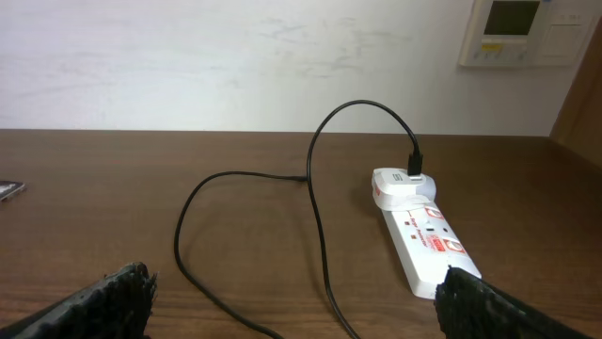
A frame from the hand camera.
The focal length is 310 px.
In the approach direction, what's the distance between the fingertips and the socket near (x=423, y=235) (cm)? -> 19.8
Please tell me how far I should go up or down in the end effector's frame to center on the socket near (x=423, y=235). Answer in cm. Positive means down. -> 13.0
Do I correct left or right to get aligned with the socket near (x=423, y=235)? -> right
